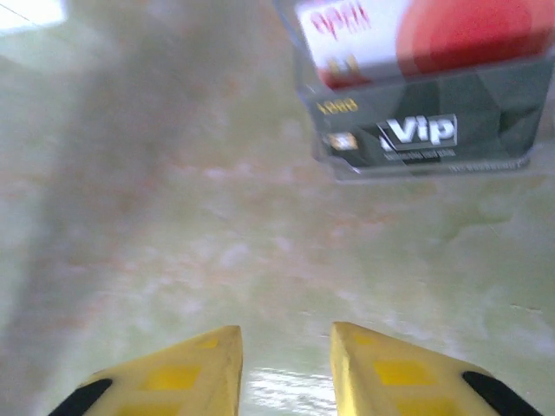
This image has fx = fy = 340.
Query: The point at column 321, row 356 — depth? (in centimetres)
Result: Approximately 18.1 cm
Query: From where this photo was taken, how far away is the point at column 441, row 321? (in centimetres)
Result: Approximately 15.7 cm
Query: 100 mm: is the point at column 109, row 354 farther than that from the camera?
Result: Yep
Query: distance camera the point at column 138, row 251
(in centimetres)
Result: Approximately 24.8 cm
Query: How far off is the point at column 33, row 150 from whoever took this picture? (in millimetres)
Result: Approximately 322 mm
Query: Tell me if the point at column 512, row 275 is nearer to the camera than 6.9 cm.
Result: Nope
